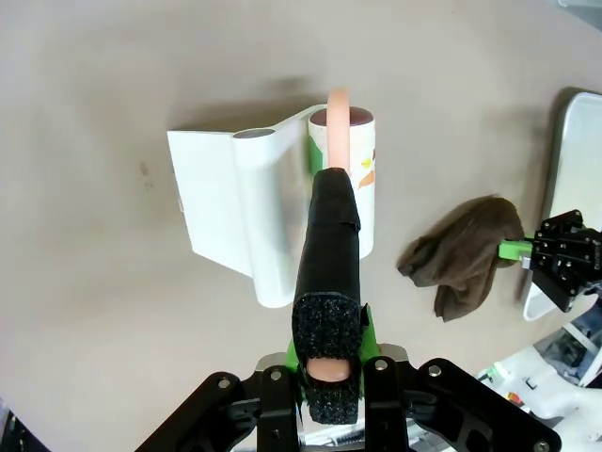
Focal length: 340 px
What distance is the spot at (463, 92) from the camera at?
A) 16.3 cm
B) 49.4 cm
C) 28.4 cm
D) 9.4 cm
C) 28.4 cm
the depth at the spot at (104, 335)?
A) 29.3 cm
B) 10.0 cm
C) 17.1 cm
A) 29.3 cm
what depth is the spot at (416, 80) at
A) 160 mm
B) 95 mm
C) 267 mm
C) 267 mm
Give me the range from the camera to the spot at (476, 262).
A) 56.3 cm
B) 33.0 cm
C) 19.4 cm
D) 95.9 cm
B) 33.0 cm
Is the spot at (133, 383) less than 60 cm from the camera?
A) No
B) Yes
B) Yes
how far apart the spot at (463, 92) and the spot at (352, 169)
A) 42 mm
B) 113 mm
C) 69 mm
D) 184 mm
D) 184 mm
